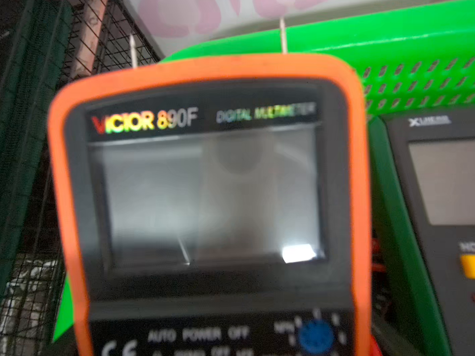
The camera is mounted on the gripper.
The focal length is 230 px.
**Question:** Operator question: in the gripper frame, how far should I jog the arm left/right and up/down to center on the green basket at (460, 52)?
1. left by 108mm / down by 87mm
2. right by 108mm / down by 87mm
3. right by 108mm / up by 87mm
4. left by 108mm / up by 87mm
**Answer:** 3. right by 108mm / up by 87mm

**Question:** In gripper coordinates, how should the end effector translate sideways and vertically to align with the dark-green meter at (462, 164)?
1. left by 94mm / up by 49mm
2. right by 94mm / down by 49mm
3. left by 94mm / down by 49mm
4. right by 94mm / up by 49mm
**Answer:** 4. right by 94mm / up by 49mm

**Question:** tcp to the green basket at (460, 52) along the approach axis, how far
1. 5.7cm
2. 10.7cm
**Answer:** 1. 5.7cm

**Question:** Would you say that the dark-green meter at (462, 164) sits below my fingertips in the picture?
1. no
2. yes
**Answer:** 1. no

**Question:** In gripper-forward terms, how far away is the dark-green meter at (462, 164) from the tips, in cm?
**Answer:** 2.1cm

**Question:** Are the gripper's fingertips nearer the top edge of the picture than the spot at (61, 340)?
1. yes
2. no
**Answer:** 1. yes

